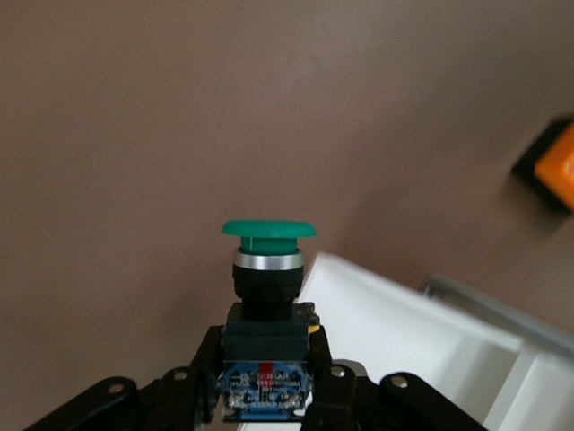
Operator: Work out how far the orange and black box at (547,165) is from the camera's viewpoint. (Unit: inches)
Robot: 12.4
